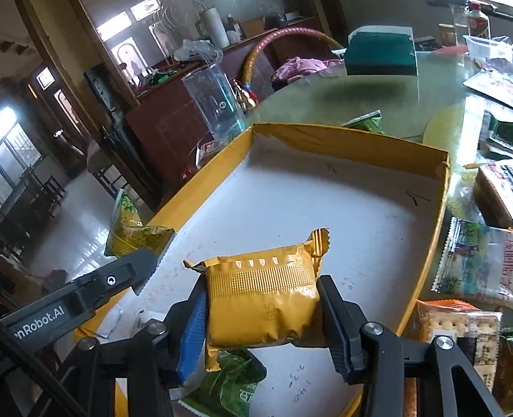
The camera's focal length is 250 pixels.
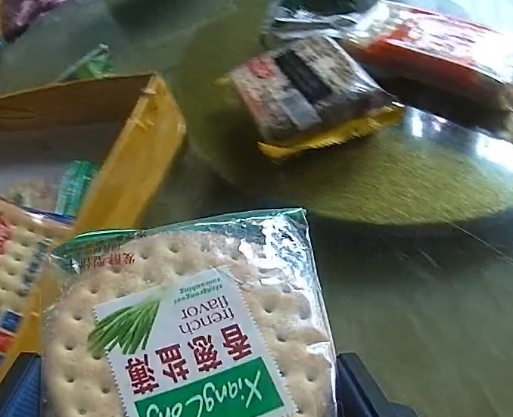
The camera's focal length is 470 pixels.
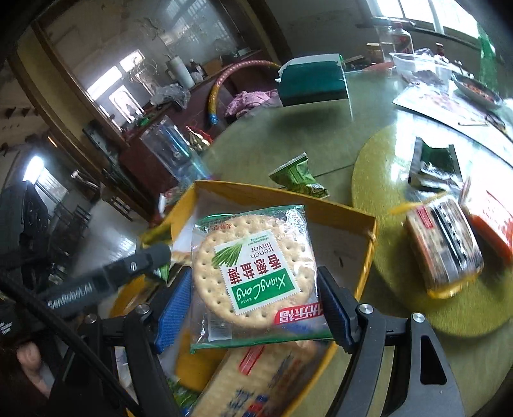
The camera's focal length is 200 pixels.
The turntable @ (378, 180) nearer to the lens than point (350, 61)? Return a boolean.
true
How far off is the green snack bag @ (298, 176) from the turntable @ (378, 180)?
10.0 centimetres
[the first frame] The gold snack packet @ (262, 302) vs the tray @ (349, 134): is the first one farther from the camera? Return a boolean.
false
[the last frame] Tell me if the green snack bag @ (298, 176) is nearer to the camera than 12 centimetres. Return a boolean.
false
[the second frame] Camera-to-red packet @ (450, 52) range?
23.5 centimetres
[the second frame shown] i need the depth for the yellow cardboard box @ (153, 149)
24.7 centimetres
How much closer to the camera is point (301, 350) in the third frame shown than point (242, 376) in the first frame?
2.1 centimetres
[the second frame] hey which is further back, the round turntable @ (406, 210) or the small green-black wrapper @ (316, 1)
the small green-black wrapper
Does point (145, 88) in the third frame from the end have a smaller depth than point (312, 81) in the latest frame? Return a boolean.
false
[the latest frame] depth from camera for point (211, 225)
13.0 centimetres
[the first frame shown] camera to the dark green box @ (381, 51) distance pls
34.5 centimetres
